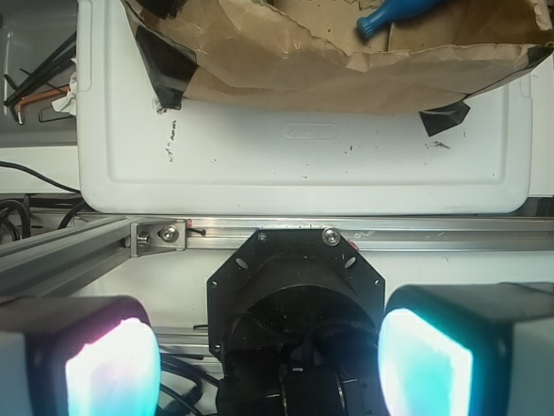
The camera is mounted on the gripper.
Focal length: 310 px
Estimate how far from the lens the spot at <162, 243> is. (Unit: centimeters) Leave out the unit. 26.3
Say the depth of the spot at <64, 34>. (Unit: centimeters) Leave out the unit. 27.9
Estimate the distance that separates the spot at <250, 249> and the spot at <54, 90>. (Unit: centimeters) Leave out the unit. 24.7
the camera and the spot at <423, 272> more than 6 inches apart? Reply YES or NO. YES
